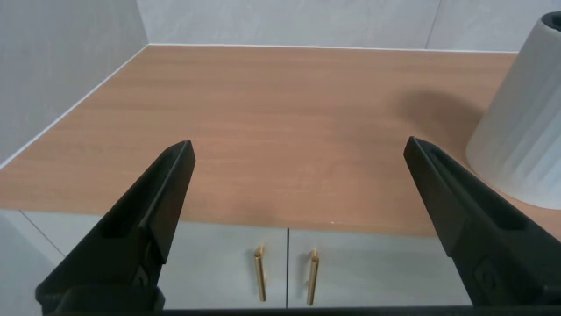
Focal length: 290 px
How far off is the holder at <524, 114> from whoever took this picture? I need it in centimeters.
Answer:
Somewhere near 34.5 centimeters.
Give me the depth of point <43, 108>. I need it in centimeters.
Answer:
51.5 centimeters.
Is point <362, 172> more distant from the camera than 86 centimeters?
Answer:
No.
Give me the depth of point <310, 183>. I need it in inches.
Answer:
Roughly 16.4 inches.
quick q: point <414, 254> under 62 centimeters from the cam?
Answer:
Yes.
